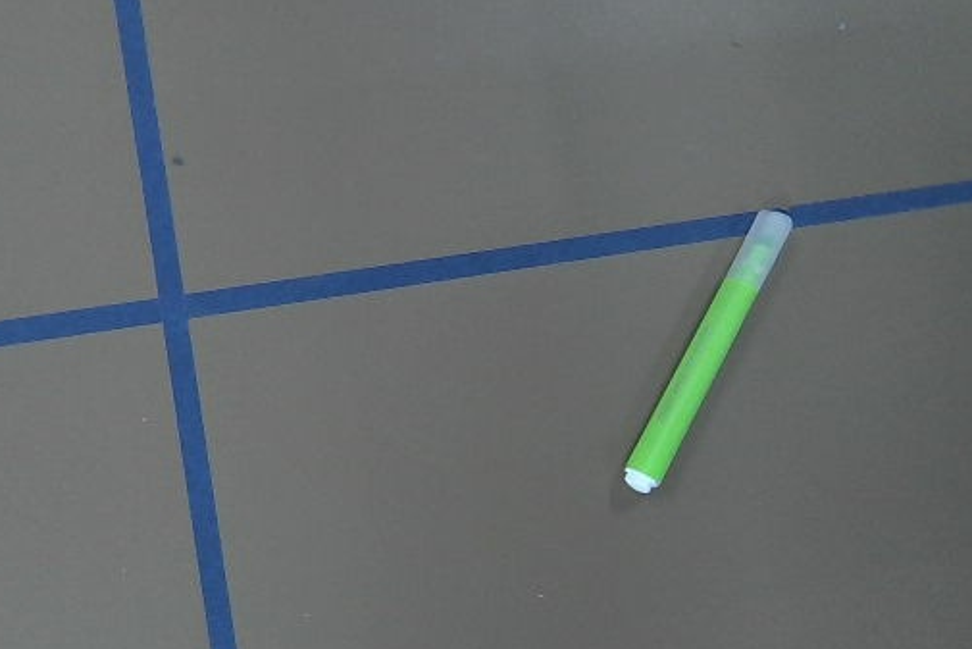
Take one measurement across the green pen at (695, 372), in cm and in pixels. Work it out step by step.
Physical size: about 13.7 cm
Endpoints: (635, 488), (780, 212)
Size in the image = sqrt((780 - 635)^2 + (488 - 212)^2) = 312 px
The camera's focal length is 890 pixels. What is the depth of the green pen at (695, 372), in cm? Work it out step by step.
Distance = focal length * physical size / size in the image = 890 * 13.7 / 312 = 39.1 cm
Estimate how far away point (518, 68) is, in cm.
38.9
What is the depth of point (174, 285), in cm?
36.4
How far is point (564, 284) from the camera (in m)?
0.386
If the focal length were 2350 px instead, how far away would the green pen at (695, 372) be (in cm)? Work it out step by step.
Distance = focal length * physical size / size in the image = 2350 * 13.7 / 312 = 103.2 cm
